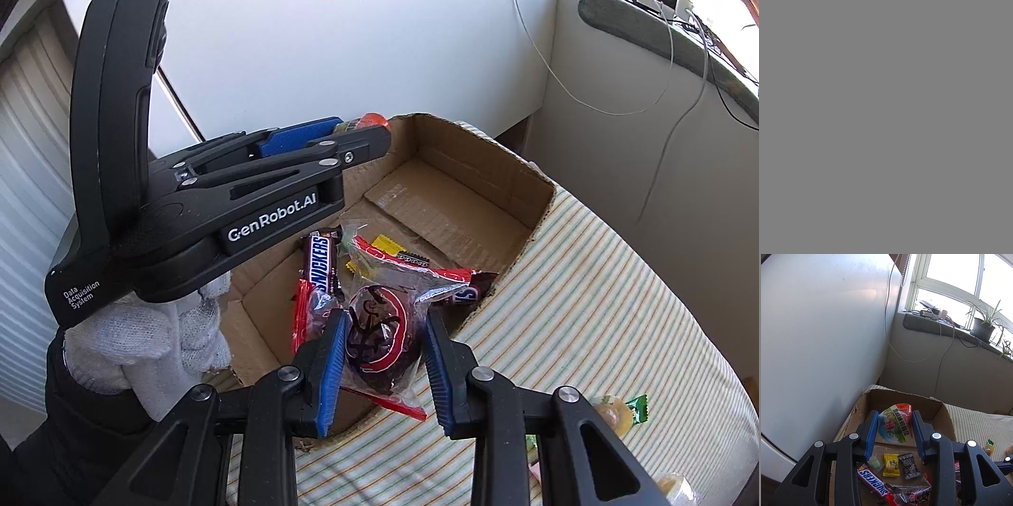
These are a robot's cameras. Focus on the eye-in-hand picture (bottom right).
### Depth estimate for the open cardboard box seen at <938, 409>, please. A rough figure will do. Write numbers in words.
Twenty-three centimetres.

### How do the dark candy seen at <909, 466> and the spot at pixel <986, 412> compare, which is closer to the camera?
The dark candy seen at <909, 466>.

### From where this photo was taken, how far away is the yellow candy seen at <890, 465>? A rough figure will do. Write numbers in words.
Fifteen centimetres.

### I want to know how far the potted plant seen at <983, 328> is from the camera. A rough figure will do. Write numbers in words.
Forty-three centimetres.

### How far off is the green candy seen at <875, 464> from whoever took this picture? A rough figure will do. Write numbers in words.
Fifteen centimetres.

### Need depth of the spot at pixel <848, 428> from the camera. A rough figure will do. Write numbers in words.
Sixteen centimetres.

